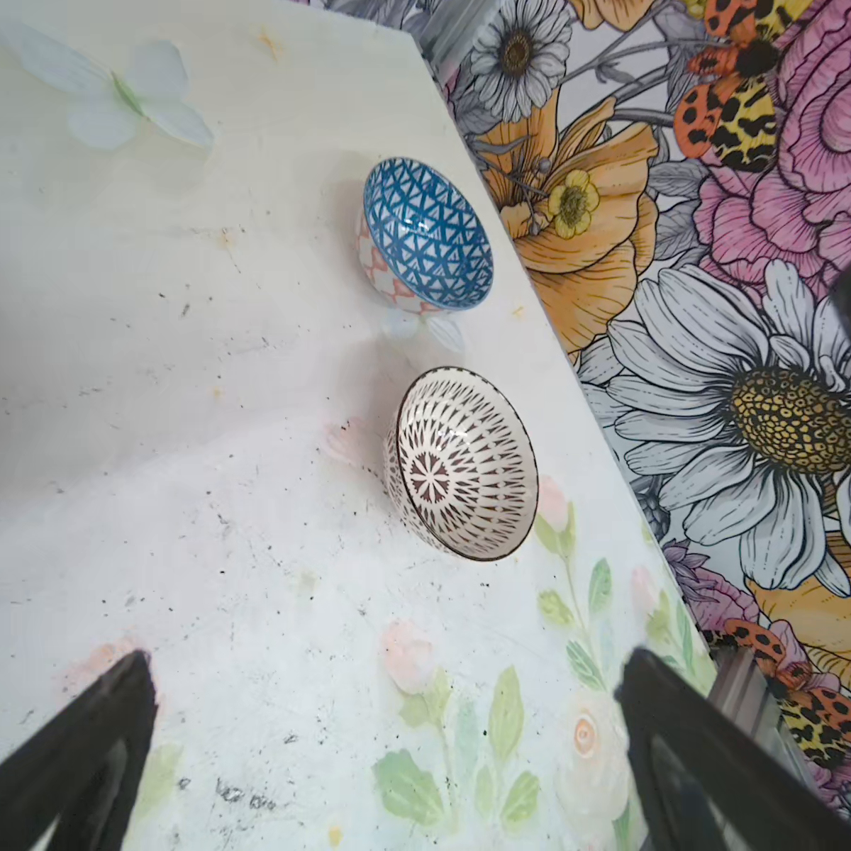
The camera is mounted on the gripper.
Up/down to aim the fingers at the dark blue geometric bowl near (x=427, y=234) (camera frame): Up.
the dark blue geometric bowl near (x=427, y=234) distance along gripper axis: 36 centimetres.
measured depth of the black-white lattice bowl near (x=463, y=465): 35 centimetres.
side offset from the jaws to the dark blue geometric bowl near (x=427, y=234): 3 centimetres right.
